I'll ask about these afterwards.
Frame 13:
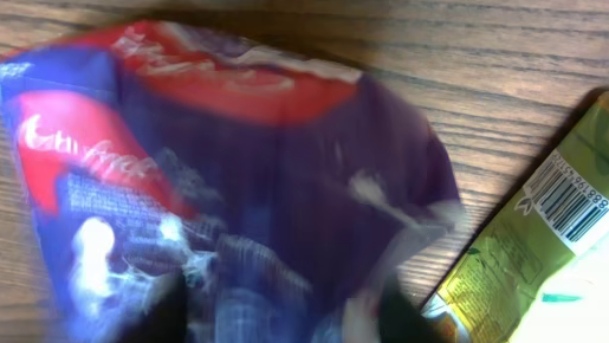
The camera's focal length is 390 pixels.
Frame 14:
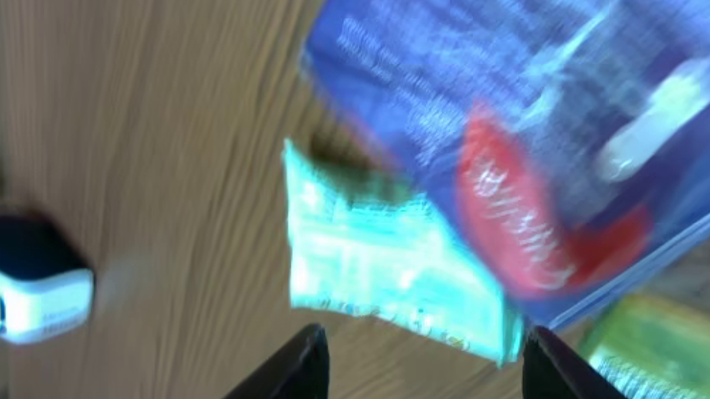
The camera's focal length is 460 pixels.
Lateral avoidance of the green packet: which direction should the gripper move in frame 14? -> left
